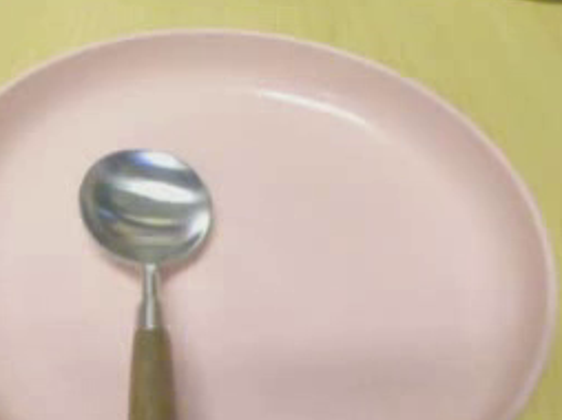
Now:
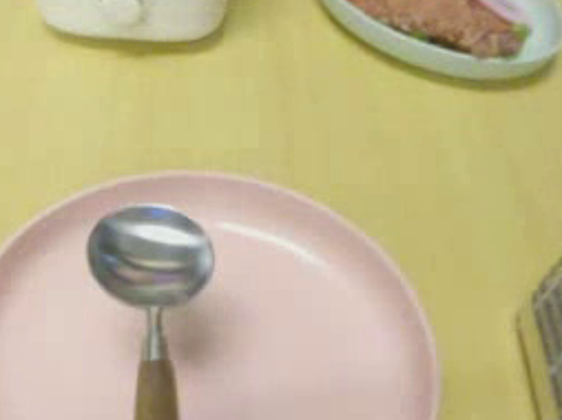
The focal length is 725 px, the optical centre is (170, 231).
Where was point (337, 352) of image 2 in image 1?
[409, 237]
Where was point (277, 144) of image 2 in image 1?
[318, 35]
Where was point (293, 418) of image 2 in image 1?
[359, 314]
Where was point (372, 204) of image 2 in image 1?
[432, 95]
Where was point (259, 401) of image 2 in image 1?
[315, 292]
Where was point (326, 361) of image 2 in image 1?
[396, 247]
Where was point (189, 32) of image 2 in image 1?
out of view
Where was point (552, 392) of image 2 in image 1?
out of view
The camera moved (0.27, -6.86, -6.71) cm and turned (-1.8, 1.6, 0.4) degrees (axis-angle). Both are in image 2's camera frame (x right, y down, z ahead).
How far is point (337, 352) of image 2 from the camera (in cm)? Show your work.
Same point in image 1: (409, 237)
Lens distortion: too large to triangulate
Depth by eye ≈ 31.6 cm
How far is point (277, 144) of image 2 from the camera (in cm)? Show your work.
Same point in image 1: (318, 35)
Lens distortion: too large to triangulate
Depth by eye ≈ 41.8 cm
